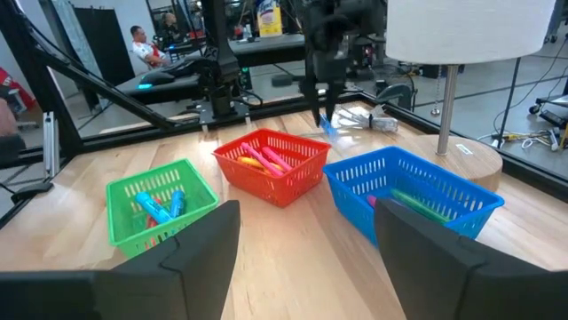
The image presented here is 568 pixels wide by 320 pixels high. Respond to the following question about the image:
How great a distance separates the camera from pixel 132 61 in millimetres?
4597

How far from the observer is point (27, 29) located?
0.565 m

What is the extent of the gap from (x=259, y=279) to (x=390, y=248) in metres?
0.224

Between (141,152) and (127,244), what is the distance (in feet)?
1.344

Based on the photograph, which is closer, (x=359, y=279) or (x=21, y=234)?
(x=359, y=279)

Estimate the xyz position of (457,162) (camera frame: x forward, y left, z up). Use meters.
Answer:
(0.375, -0.232, 0.000)

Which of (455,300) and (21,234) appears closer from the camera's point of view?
(455,300)

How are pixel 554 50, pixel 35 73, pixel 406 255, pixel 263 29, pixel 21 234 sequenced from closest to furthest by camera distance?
1. pixel 406 255
2. pixel 21 234
3. pixel 35 73
4. pixel 263 29
5. pixel 554 50

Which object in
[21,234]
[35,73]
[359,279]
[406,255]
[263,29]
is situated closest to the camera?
[406,255]

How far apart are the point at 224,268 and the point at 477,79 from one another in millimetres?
4881

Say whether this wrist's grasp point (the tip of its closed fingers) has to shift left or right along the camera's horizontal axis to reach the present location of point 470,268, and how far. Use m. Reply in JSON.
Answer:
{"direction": "right", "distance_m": 0.029}

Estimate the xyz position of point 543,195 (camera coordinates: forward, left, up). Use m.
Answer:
(0.346, -0.320, -0.040)

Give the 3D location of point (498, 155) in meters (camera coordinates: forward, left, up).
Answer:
(0.378, -0.289, 0.009)

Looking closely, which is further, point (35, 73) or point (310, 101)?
point (35, 73)

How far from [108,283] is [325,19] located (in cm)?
50.4

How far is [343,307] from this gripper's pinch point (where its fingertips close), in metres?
0.182

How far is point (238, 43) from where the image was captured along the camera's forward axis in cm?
117.1

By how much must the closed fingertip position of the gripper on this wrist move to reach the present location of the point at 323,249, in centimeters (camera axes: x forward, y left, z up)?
(20.4, -3.6, -7.6)

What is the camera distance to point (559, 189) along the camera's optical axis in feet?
1.117

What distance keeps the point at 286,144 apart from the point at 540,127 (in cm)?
303.0

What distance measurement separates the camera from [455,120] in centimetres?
283.2

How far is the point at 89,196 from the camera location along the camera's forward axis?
48.6 cm

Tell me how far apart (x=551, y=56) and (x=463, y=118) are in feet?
7.923

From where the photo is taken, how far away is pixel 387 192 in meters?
0.384

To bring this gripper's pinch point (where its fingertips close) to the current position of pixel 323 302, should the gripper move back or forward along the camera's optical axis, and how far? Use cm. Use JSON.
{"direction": "forward", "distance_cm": 14.7}

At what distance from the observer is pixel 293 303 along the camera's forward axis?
0.850 ft

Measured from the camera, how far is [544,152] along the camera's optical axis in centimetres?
214.8
